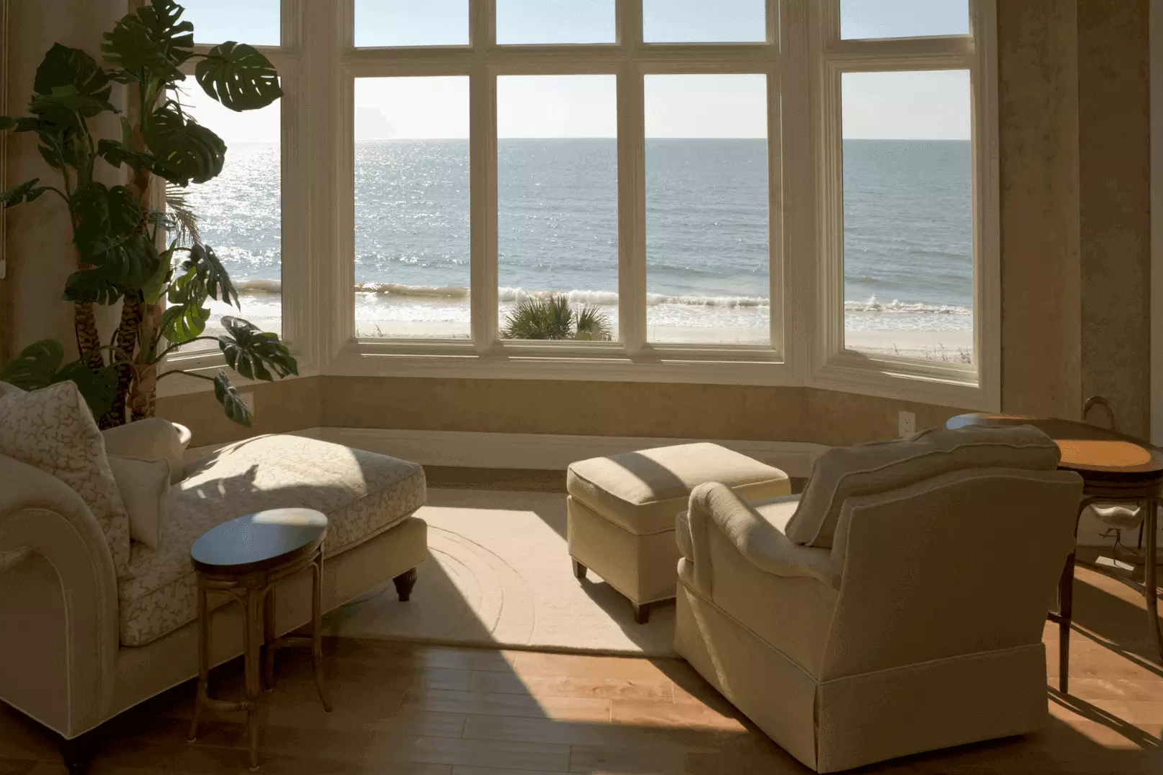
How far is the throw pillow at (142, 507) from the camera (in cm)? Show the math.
Opposite edges: (147, 459), (147, 546)
Real size ≈ 24.8 cm
Size in pixels = 546 − 459 = 87 px
Focal length ≈ 1210 px
Depth = focal length × real size ÷ size in pixels = 1210 × 24.8 ÷ 87 = 344.9 cm
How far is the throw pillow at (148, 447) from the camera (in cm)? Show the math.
Opposite edges: (102, 430), (185, 467)
Real size ≈ 32.0 cm
Size in pixels = √((185 − 102)² + (467 − 430)²) = 91 px
Depth = focal length × real size ÷ size in pixels = 1210 × 32.0 ÷ 91 = 425.5 cm
